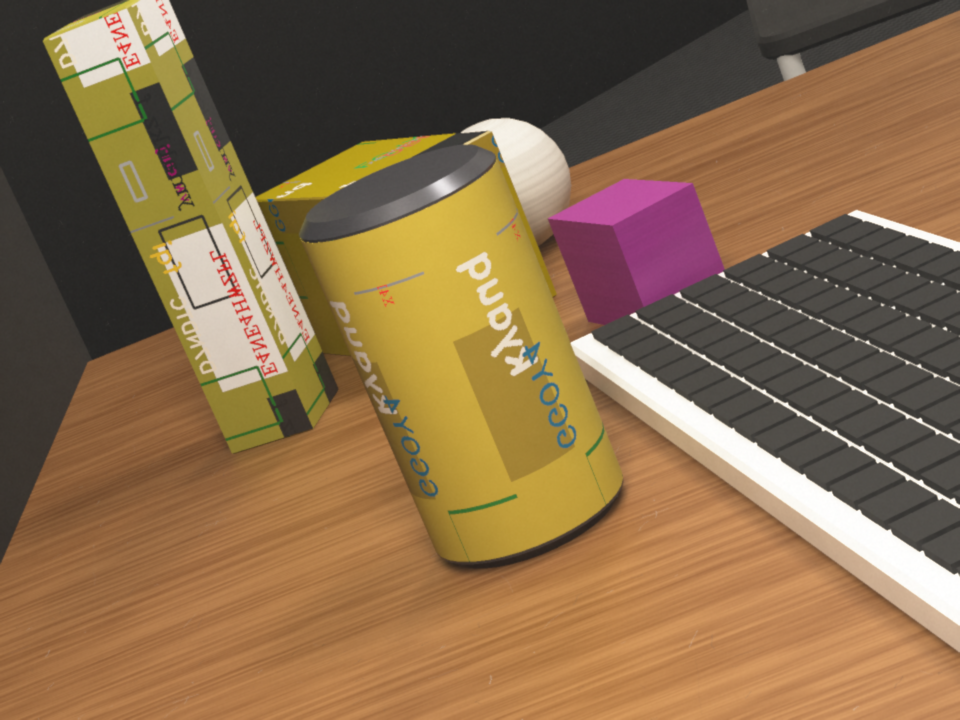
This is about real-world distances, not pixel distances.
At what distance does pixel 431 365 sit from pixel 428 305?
0.019 meters

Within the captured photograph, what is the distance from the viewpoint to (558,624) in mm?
587

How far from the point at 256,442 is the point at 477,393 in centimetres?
26.5

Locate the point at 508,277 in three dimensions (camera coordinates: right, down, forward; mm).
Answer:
(9, -25, 619)

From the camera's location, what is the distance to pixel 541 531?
633 millimetres

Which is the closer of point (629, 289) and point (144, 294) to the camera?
point (629, 289)

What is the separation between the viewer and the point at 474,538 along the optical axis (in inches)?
25.08

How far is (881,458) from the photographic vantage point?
22.47 inches

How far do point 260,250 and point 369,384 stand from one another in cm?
23.8

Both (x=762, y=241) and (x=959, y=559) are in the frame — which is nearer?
(x=959, y=559)

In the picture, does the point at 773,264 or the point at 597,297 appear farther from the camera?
the point at 597,297

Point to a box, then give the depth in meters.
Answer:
[194,220], 0.833 meters

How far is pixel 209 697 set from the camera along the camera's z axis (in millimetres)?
635

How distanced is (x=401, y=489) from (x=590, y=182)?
1.234ft

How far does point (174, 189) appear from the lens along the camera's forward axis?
830mm

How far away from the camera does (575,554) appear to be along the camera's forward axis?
2.064ft

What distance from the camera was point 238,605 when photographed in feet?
2.297

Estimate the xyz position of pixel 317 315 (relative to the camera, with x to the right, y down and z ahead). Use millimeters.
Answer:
(-76, -21, 950)
